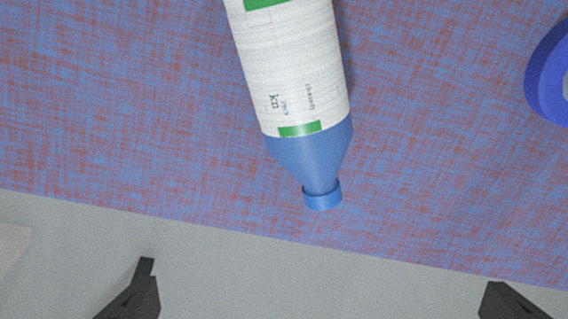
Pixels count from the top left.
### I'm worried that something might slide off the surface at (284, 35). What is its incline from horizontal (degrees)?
4

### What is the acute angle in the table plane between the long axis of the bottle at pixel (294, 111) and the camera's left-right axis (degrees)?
76

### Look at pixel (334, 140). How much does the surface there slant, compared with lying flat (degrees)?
26

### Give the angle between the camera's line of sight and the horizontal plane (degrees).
63

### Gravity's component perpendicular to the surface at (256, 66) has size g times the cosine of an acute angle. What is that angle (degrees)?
45

